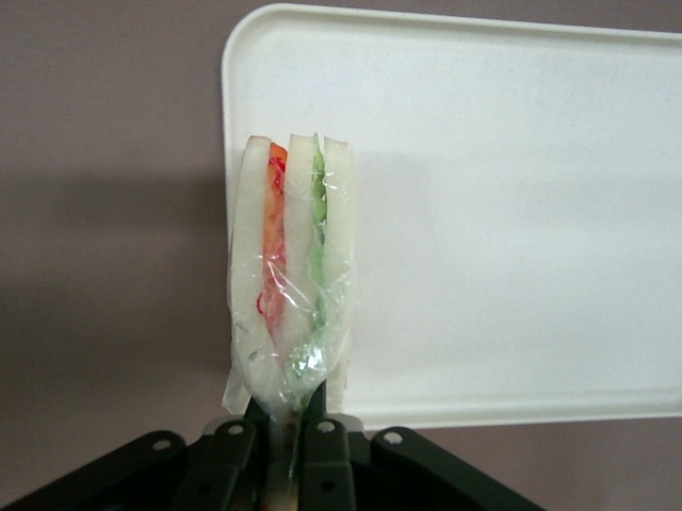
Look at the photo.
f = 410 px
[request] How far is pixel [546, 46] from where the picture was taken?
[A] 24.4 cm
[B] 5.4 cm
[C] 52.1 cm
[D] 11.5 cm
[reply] A
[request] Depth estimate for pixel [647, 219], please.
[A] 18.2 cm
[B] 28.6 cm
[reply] B
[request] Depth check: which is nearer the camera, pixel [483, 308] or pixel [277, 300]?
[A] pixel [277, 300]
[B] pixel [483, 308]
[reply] A
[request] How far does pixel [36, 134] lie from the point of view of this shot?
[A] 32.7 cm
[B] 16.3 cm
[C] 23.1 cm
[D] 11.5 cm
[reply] C
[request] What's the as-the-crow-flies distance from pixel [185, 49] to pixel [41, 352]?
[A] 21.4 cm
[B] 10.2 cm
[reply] A
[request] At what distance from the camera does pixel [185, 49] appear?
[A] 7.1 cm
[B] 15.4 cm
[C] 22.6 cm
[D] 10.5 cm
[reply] C
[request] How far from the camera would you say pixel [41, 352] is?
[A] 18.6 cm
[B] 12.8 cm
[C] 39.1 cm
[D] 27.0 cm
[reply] D
